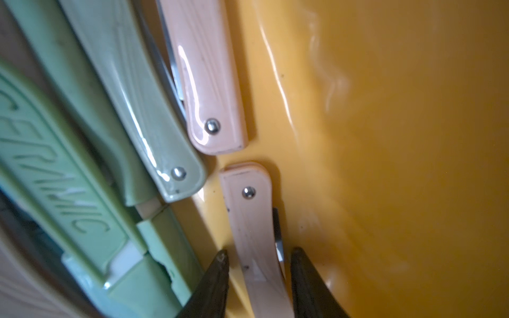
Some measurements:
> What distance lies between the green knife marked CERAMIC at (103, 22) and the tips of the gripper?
Distance is 4.3 in.
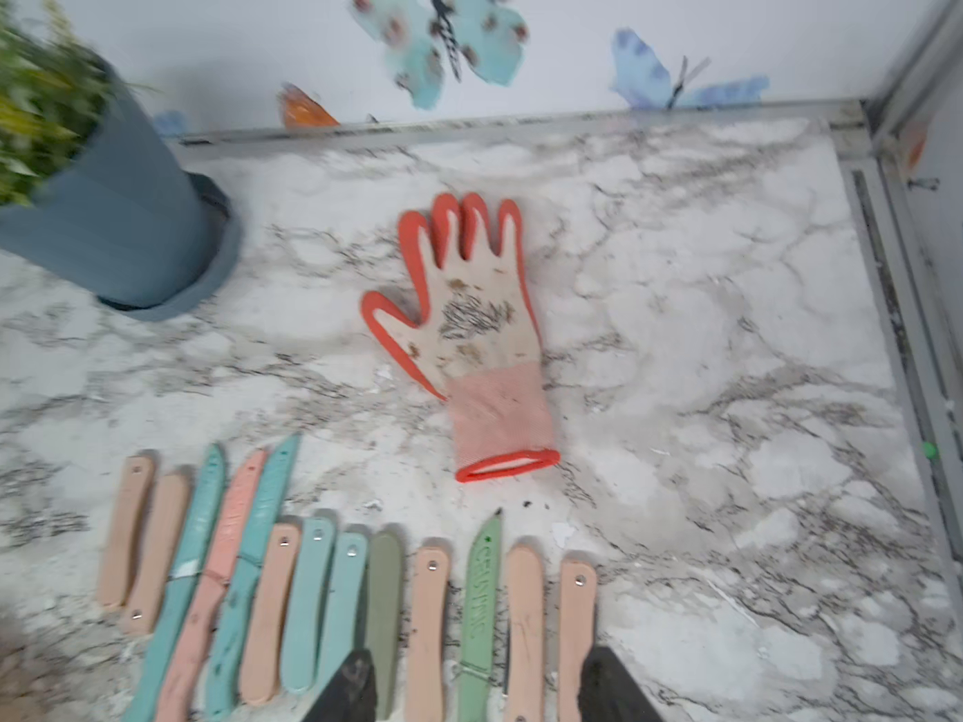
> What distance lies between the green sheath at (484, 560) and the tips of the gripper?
Distance is 7.6 in.
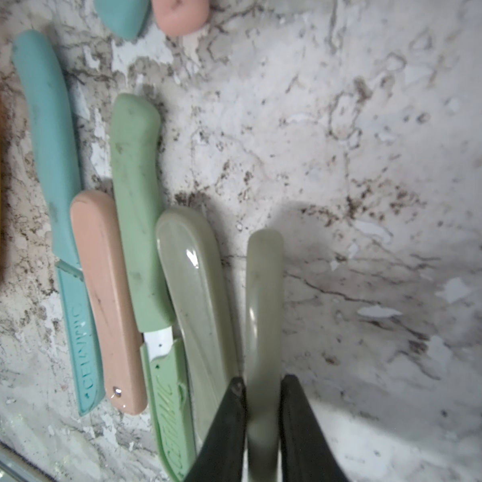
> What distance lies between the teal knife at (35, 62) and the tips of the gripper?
Distance is 5.6 in.
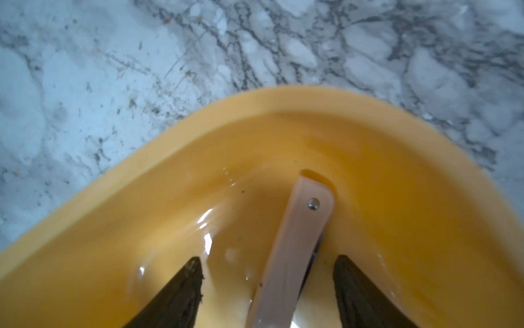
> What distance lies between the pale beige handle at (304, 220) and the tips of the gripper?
Distance is 1.2 in.
